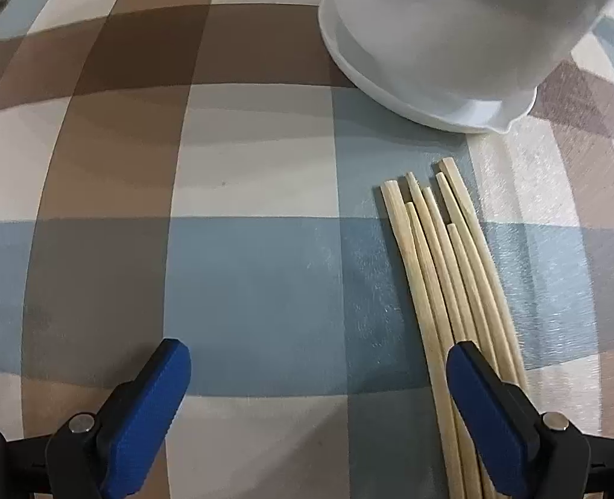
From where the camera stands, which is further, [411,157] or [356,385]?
[411,157]

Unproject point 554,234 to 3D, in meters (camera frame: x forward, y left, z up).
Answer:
(0.147, -0.116, 0.007)

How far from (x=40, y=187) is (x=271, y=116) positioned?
0.345ft

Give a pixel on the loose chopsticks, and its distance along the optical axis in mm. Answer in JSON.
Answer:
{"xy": [445, 274], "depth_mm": 132}

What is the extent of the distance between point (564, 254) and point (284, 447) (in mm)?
147

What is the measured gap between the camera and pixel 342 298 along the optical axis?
0.129m

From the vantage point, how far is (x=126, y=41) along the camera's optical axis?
0.154 metres

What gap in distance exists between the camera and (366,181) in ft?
0.468

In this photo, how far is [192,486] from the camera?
104 millimetres

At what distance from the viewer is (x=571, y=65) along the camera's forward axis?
0.191 meters

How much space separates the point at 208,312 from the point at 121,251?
0.040 meters

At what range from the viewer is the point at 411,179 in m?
0.143

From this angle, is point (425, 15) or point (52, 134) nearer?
point (425, 15)

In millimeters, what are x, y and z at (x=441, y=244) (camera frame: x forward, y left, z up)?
(136, -51, 2)

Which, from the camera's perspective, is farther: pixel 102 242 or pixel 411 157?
pixel 411 157

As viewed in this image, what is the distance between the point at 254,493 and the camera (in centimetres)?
10.6

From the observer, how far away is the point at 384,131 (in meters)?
0.151

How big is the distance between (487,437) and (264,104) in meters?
0.145
